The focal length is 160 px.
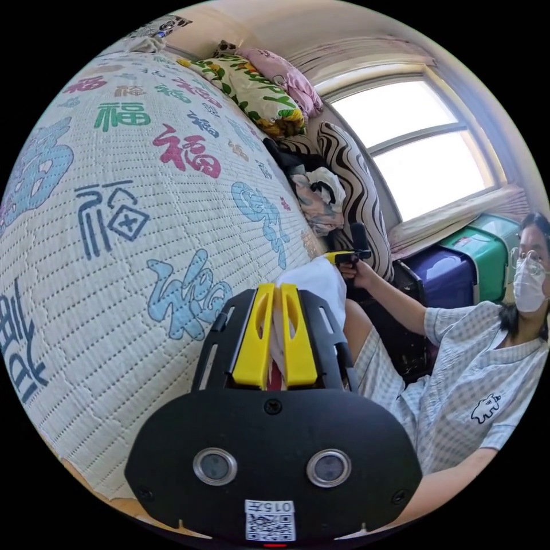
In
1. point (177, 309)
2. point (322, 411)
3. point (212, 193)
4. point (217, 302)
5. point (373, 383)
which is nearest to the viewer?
point (322, 411)

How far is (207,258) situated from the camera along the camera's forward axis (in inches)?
5.56

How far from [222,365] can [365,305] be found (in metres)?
0.698

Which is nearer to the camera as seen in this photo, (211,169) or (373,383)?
(211,169)

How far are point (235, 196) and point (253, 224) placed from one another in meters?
0.050

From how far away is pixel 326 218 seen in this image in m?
0.542

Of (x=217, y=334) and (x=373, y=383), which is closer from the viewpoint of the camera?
(x=217, y=334)

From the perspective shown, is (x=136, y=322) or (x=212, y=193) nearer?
(x=136, y=322)

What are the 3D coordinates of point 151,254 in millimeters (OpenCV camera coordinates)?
(-93, -21, 97)

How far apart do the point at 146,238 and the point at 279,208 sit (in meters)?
0.299

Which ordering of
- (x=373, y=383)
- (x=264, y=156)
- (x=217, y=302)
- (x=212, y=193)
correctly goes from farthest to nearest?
1. (x=264, y=156)
2. (x=373, y=383)
3. (x=212, y=193)
4. (x=217, y=302)

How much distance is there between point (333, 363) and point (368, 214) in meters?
0.669

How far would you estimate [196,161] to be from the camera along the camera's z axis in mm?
159

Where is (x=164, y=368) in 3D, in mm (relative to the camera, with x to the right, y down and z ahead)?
(-75, 57, 82)

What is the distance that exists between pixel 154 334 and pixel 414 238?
1.184m

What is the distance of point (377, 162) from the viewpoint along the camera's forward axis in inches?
36.03

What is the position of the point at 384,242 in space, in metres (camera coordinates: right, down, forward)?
(0.450, -0.167, 0.578)

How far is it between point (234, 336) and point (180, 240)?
0.321 ft

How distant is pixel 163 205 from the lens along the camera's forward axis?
11.3 cm

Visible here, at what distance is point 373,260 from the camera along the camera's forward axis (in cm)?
55.4

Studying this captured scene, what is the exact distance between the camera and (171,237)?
114 millimetres

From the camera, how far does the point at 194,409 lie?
42mm

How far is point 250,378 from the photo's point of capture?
6.0cm
